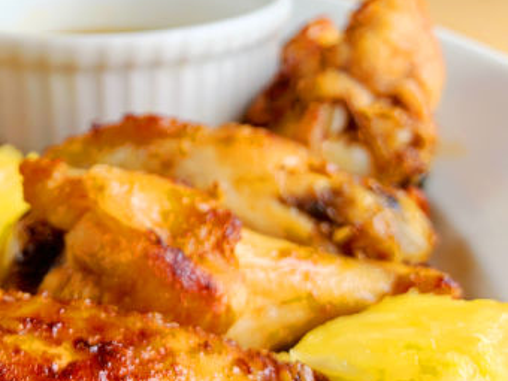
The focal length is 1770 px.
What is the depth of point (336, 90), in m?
0.356
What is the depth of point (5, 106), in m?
0.380
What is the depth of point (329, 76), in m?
0.358
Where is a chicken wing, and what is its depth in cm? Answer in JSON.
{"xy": [189, 259], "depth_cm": 29.1}
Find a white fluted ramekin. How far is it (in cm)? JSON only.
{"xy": [103, 41], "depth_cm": 36.9}
